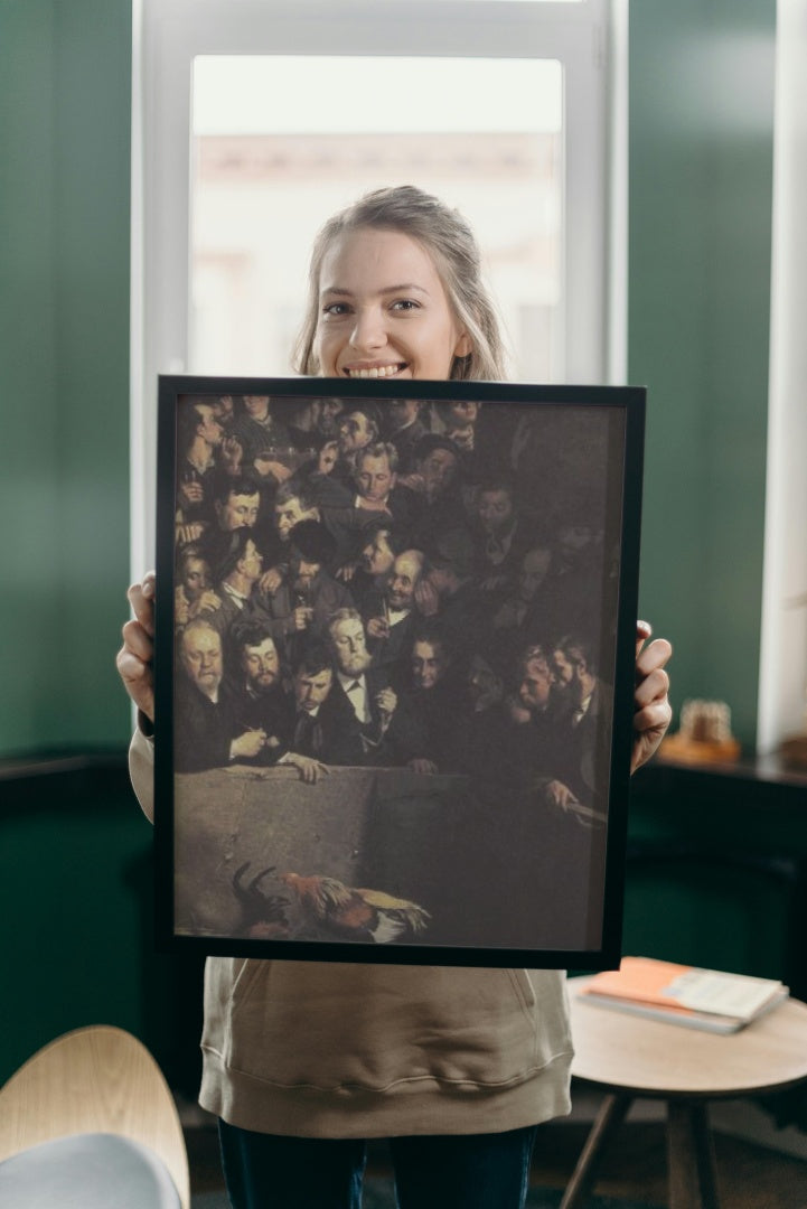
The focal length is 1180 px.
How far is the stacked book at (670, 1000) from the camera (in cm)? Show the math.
Edge pixels: (587, 979), (770, 1011)
True span ≈ 30.0 cm
Span in pixels = √((770 − 587)² + (1011 − 979)²) = 186 px
Distance from the camera = focal length × true span / span in pixels = 1180 × 30.0 / 186 = 190.3 cm
